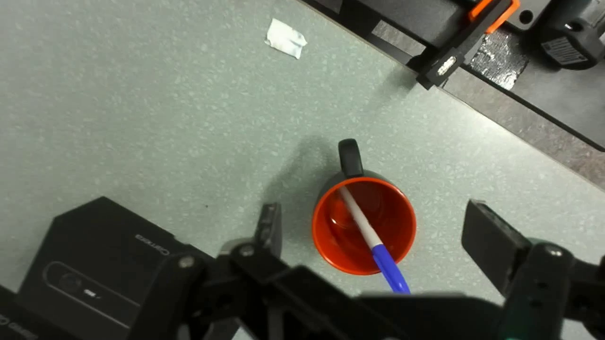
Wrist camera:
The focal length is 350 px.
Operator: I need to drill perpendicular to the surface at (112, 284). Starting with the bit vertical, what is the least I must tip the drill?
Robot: Approximately 9°.
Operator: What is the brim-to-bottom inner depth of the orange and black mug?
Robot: Approximately 82 mm.
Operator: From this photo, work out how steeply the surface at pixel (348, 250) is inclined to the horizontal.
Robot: Approximately 85°.
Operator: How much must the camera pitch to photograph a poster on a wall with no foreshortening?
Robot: Approximately 78°.
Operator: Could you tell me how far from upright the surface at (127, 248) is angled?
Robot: Approximately 2°.
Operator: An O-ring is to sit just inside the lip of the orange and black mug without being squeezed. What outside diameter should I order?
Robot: Approximately 85 mm.
